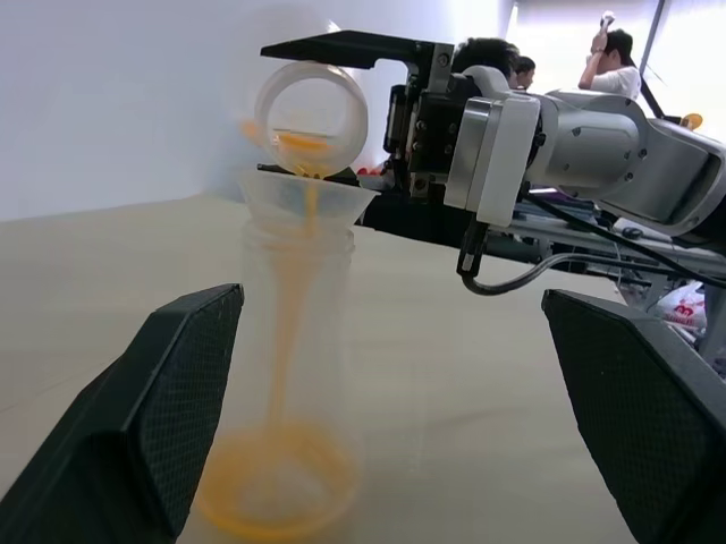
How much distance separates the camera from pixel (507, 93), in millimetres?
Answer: 202 millimetres
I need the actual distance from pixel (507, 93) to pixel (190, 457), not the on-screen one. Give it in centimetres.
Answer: 19.6 centimetres
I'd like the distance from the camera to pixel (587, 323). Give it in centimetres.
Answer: 8.4 centimetres
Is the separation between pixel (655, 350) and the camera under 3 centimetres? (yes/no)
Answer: No
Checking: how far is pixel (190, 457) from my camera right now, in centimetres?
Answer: 7.0 centimetres
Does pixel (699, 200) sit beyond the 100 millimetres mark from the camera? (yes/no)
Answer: Yes
